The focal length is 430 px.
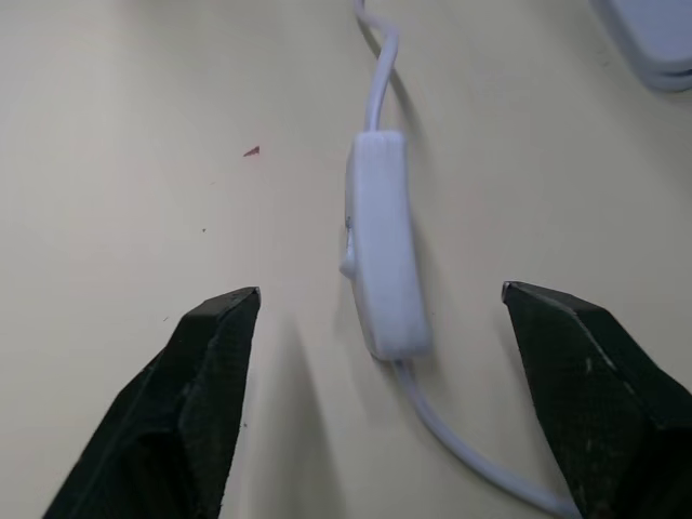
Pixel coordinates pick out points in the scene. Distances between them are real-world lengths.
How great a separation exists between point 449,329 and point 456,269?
0.79 inches

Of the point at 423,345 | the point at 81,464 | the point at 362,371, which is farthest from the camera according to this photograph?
the point at 362,371

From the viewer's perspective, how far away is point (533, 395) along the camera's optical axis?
8.8 centimetres

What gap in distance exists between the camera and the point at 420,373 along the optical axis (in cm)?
12.2

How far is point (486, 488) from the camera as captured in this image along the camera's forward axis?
0.107 metres

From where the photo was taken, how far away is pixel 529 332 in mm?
91

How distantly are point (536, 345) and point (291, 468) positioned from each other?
0.071m

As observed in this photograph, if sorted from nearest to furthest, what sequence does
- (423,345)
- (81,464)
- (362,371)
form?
(81,464) < (423,345) < (362,371)

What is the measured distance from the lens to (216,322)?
7.6cm

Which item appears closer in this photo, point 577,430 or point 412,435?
point 577,430

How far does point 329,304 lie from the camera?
0.134 meters

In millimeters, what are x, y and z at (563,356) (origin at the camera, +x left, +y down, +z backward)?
(-40, 17, -76)

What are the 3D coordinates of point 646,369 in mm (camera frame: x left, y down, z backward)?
(-46, 17, -64)

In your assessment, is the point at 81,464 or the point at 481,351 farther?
the point at 481,351

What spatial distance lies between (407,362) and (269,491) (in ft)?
0.166

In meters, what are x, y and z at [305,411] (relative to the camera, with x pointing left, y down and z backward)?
(0.010, 0.043, -0.120)

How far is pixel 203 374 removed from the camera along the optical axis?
0.066 m

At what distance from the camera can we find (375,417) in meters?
0.118

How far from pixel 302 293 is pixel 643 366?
0.304ft

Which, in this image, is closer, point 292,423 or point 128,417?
point 128,417

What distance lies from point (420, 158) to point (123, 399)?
128 millimetres

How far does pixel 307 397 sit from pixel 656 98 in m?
0.185

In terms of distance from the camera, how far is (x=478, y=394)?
0.385ft
